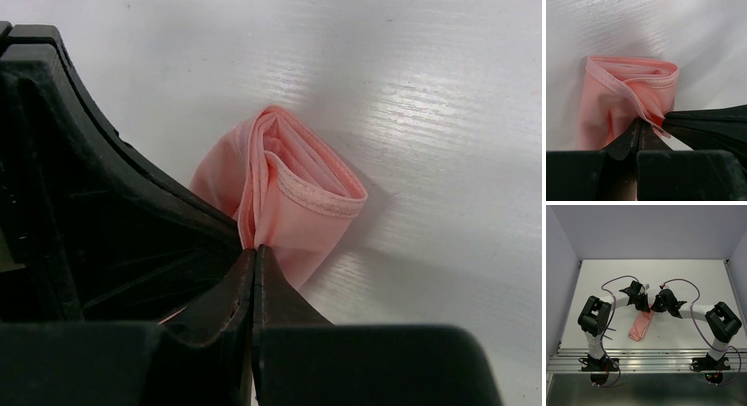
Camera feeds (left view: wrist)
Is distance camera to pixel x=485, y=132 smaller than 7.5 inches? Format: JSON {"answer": true}
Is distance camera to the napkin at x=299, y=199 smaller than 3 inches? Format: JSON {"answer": false}
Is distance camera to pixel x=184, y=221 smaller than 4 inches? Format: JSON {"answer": false}
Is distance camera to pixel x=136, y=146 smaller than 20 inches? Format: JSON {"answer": true}
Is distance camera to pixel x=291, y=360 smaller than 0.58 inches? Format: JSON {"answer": false}
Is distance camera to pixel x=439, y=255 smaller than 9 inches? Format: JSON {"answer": true}
